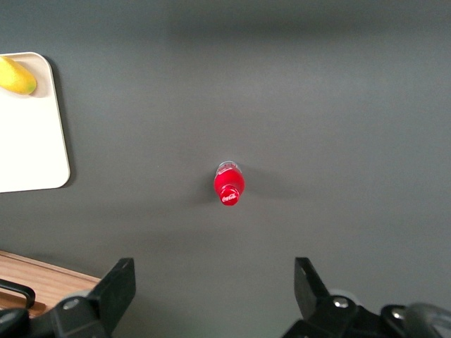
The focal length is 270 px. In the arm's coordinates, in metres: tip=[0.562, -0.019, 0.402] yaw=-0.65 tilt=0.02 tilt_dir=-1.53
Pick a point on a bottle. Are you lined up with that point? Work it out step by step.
Bottle: at (229, 184)
Where the gripper would land: (220, 177)
Offset right in the picture: about 0.012 m
Offset up in the picture: about -0.006 m
Picture right, in the arm's axes = (cos(yaw), sin(yaw)) = (cos(-0.65), sin(-0.65)) = (0.796, -0.605)
Picture up, in the arm's axes = (-sin(yaw), cos(yaw)) = (0.605, 0.796)
Move = offset right * picture right + offset up * picture up = 0.012 * (0.796, -0.605) + (-0.006) * (0.605, 0.796) = (0.006, -0.012) m
Target = tip + move = (0.562, -0.019) + (0.006, -0.012) = (0.568, -0.031) m
Distance to move = sqrt(0.006^2 + (-0.012)^2) = 0.013 m
Lined up (within 0.02 m)? 0.013 < 0.02, so yes
